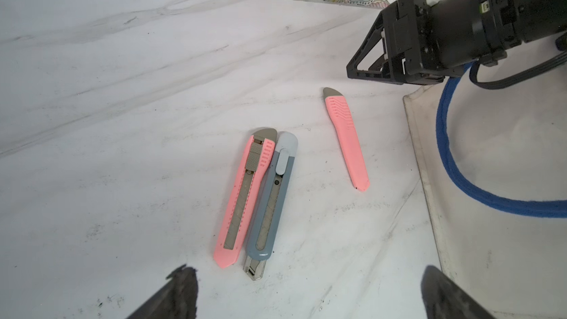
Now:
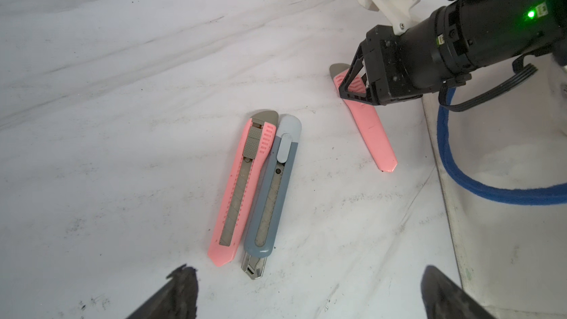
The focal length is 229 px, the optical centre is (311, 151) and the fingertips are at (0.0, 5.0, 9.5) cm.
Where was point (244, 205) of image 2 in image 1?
[246, 212]
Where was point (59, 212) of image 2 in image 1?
[80, 219]
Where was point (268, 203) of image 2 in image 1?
[267, 211]
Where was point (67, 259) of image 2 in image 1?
[87, 260]
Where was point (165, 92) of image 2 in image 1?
[176, 112]
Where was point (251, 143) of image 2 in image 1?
[252, 157]
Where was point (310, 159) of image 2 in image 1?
[305, 171]
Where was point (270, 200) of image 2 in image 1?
[269, 209]
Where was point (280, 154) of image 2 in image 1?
[278, 167]
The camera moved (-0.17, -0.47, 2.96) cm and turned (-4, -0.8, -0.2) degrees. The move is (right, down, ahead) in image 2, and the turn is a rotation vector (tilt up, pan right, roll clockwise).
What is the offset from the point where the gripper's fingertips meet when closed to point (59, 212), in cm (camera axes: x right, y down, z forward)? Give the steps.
Match in image 1: (80, 219)
Lens distortion: small
With the camera's turn undone = (80, 219) rotated by (4, 0.8, 0.2) degrees = (90, 200)
Disparity in x = 90 - 59 = 31 px
Pixels from centre = 90 - 311 = -221 px
Depth = (focal length * move right - pixels from centre * move ahead) / disparity = (229 * (-0.17) - (-221) * 2.96) / 31 = (-38.93 - (-654.16)) / 31 = 615.23 / 31 = 19.8 cm
Right of the camera: about -21.9 cm
Down from the camera: about 5.0 cm
Offset = (right, down, depth) - fingertips = (-21.9, 5.0, 19.8) - (0.0, 5.0, 9.5) = (-21.9, 0.0, 10.3) cm
If I closed now, would that point be between the fingertips? no
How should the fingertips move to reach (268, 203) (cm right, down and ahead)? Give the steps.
Match in image 1: (267, 211)
Lens distortion: small
With the camera's turn undone = (267, 211) rotated by (4, 0.8, 0.2) degrees = (271, 194)
Disparity in y = 194 - 203 = -9 px, too small to triangulate
Estimated depth: about 23.2 cm
Right of the camera: about -4.4 cm
Down from the camera: about 5.0 cm
Offset = (right, down, depth) - fingertips = (-4.4, 5.0, 23.2) - (0.0, 5.0, 9.5) = (-4.4, 0.0, 13.7) cm
If I closed now, would that point be between the fingertips? no
